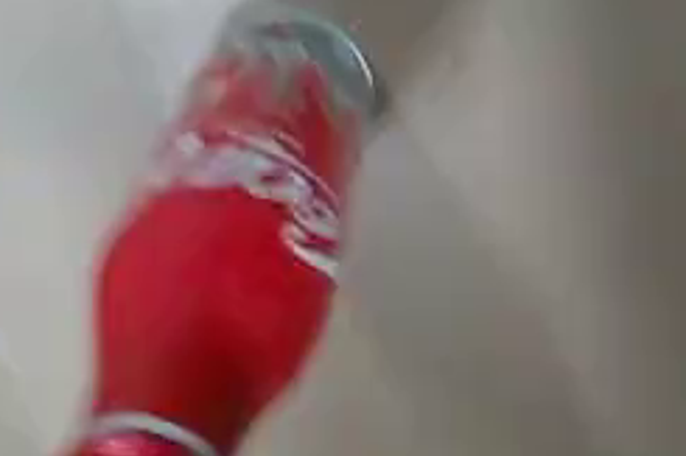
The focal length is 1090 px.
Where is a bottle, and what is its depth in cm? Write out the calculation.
Pixel: (225, 247)
Edges: (102, 263), (300, 362)
Span in the image = sqrt((300 - 102)**2 + (362 - 263)**2) = 221 px
True span ~ 4.6 cm
Distance = focal length * true span / span in the image = 1090 * 4.6 / 221 = 22.7 cm
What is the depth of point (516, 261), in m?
0.347
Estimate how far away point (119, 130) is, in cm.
34.2
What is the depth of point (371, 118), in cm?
32.7
